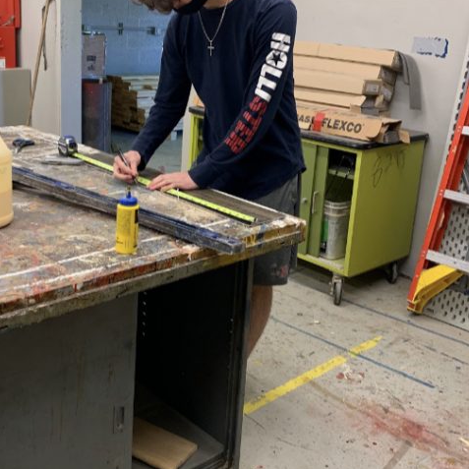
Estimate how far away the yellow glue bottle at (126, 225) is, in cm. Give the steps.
Edges: (127, 189), (126, 254)
Actual span ≈ 14.0 cm
Apparent span = √((127 − 126)² + (254 − 189)²) = 65 px
Focal length ≈ 640 px
Depth = focal length × actual span / apparent span = 640 × 14.0 / 65 = 137.8 cm
